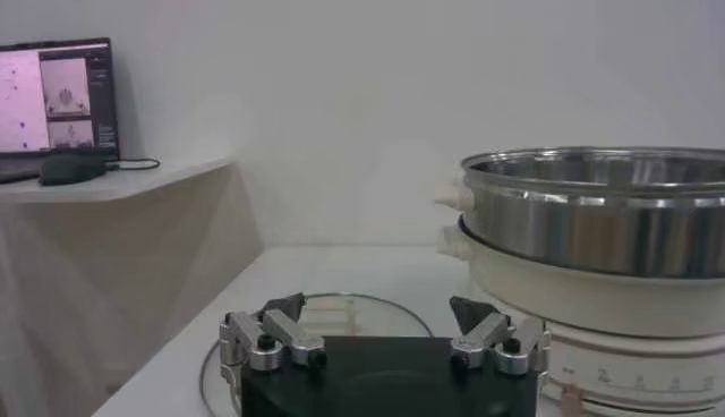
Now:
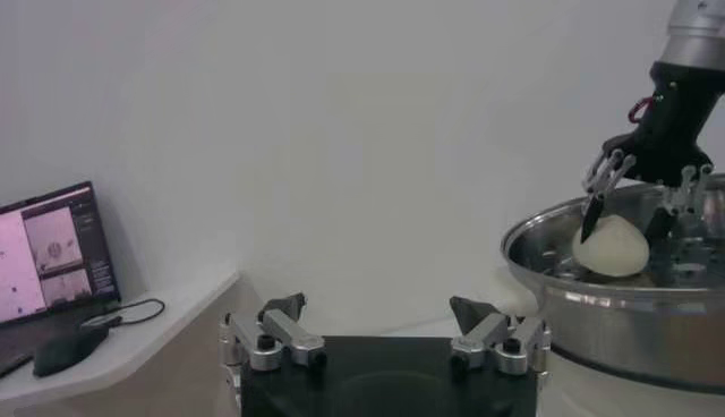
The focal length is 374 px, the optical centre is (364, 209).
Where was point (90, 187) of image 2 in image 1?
[108, 44]
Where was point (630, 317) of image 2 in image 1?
[532, 206]
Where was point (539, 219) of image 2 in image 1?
[503, 156]
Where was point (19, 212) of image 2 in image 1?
[37, 52]
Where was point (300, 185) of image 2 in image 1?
[305, 90]
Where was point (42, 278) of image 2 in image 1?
[50, 120]
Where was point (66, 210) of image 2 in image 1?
[82, 60]
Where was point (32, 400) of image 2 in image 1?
[36, 198]
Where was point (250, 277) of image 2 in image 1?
[242, 169]
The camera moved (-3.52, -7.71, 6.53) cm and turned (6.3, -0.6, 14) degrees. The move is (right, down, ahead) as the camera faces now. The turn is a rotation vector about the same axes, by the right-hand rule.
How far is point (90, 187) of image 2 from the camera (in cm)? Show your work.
Same point in image 1: (108, 44)
Lens distortion: small
With the camera's turn undone = (108, 44) rotated by (-6.3, 0.6, -14) degrees = (96, 154)
Disparity in y = 154 − 187 = -33 px
Pixels from centre = 154 − 209 = -55 px
Depth = (focal length × move down − pixels from centre × move ahead) ÷ disparity = (374 × (-7.71) − (-55) × 6.53) ÷ (-33) = (-2883.54 − (-359.15)) ÷ (-33) = -2524.39 ÷ (-33) = 76.5 cm
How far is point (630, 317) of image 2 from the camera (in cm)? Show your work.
Same point in image 1: (532, 206)
Lens distortion: small
With the camera's turn undone = (532, 206) rotated by (-6.3, 0.6, -14) degrees = (536, 206)
Disparity in y = 206 − 317 = -111 px
Pixels from centre = 206 − 209 = -3 px
Depth = (focal length × move down − pixels from centre × move ahead) ÷ disparity = (374 × (-7.71) − (-3) × 6.53) ÷ (-111) = (-2883.54 − (-19.59)) ÷ (-111) = -2863.95 ÷ (-111) = 25.8 cm
